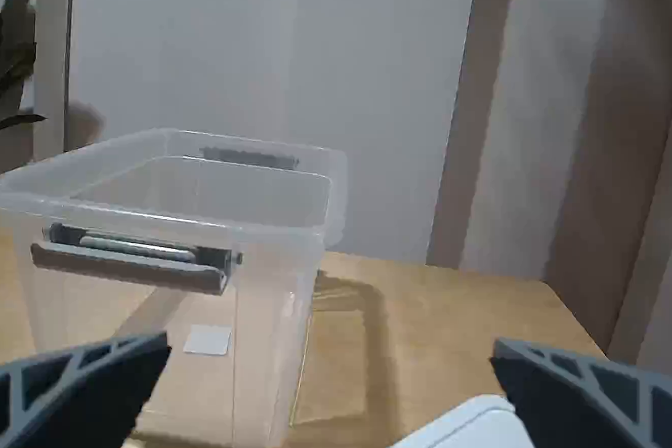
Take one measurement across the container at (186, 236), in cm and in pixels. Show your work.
Actual size ≈ 16.5 cm
Opposite edges: (19, 264), (310, 302)
Size in the image = sqrt((310 - 19)^2 + (302 - 264)^2) = 293 px
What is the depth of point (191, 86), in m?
1.65
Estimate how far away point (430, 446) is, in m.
0.32
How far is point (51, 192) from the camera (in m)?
0.30
